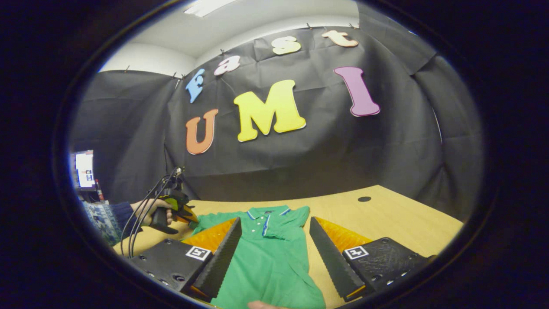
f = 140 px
depth gap point (235,124) vs point (356,105) - 23.8cm
depth gap point (170,135) vs point (225,185) - 18.8cm
depth gap point (290,54) vs point (358,190) - 12.0cm
point (251,90) / point (225,185) distance - 62.5cm
point (251,90) depth from viewpoint - 71.6cm
true distance point (235,124) to point (356,105) - 61.5cm
